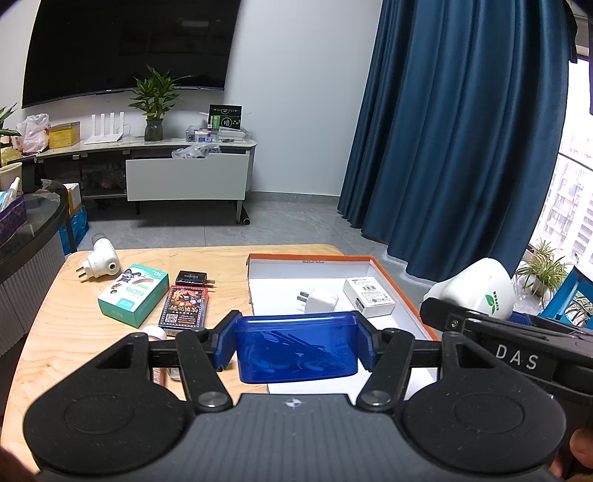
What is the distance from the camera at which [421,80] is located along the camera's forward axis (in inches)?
45.27

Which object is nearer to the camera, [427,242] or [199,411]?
[199,411]

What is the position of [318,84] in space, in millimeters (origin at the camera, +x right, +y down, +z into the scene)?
(154, -1087, 1527)

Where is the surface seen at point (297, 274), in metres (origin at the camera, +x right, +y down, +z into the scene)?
(0.005, 0.035, 0.480)

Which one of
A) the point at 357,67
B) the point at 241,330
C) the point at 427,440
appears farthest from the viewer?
the point at 357,67

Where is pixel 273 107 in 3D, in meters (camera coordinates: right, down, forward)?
(-0.135, -0.921, 1.555)

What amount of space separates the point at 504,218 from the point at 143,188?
1.577 meters

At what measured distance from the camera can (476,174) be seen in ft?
3.218

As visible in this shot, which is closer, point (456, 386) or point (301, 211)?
point (456, 386)

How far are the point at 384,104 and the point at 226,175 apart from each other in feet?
3.269

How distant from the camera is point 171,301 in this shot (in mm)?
356

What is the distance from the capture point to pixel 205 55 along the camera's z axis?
1.213 meters

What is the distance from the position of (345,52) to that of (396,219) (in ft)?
3.747

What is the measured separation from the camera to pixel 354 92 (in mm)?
1598

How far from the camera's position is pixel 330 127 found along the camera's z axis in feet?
5.620

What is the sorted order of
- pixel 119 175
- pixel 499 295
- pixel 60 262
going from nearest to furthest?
pixel 499 295
pixel 60 262
pixel 119 175

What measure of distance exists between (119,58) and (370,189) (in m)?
1.746

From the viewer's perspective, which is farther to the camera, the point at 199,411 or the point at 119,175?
the point at 119,175

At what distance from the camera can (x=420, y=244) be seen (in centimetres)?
126.0

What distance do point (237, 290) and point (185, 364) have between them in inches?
14.37

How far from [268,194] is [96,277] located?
5.185ft

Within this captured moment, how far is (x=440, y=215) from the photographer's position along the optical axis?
3.766 feet

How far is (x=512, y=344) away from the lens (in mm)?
99
